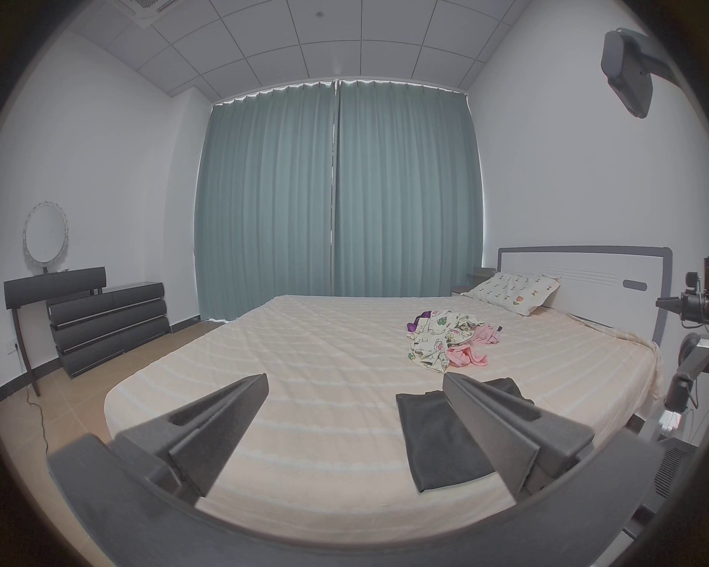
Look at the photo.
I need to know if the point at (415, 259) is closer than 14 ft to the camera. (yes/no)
yes
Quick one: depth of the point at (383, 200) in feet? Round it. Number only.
6
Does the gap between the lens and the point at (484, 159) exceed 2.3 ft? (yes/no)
yes
